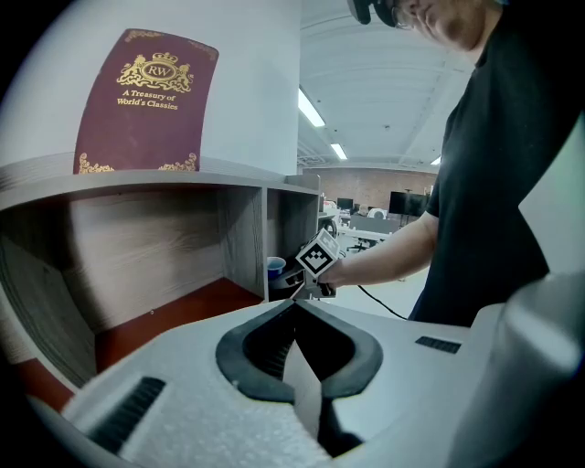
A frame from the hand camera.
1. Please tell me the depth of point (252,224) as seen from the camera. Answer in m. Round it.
About 0.23 m.
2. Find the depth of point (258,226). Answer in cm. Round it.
About 22 cm.
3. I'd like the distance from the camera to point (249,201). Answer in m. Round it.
About 0.22 m.
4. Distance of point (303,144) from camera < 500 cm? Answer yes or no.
Yes.
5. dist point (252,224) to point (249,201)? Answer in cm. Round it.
About 4 cm.
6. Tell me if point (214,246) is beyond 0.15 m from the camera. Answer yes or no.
Yes.
